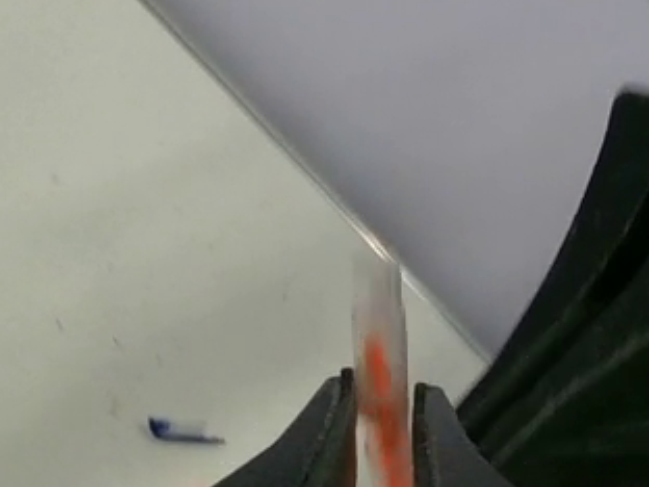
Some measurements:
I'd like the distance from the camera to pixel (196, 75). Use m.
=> about 0.757 meters
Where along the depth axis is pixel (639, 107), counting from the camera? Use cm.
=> about 19.2 centimeters
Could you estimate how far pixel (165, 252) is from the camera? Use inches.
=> about 23.9 inches
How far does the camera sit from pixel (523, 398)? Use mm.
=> about 169 millimeters
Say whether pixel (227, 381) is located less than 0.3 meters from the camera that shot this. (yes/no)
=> no
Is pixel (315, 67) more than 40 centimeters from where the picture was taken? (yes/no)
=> yes
